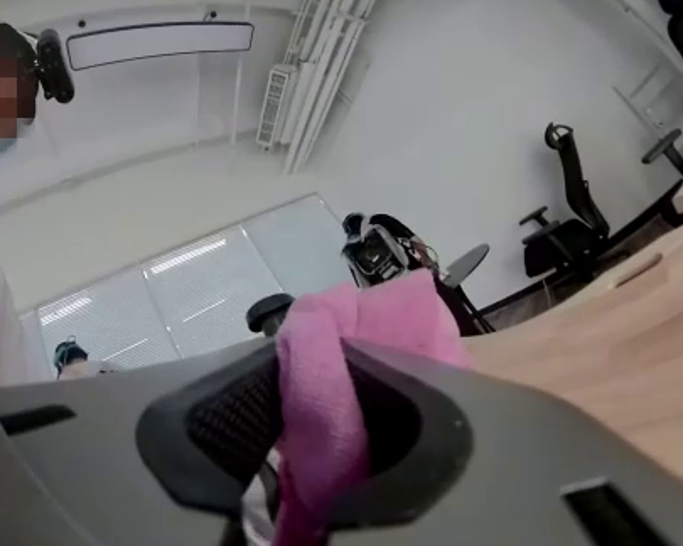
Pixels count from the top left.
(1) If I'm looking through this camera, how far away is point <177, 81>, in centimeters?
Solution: approx. 163.5 cm
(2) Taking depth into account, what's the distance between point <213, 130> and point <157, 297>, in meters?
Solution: approx. 1.971 m
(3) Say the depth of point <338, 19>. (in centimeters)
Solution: approx. 144.2 cm
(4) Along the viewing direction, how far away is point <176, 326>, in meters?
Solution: approx. 1.996 m
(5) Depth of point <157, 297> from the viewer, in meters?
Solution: approx. 1.995 m
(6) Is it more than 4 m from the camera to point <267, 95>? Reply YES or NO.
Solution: NO
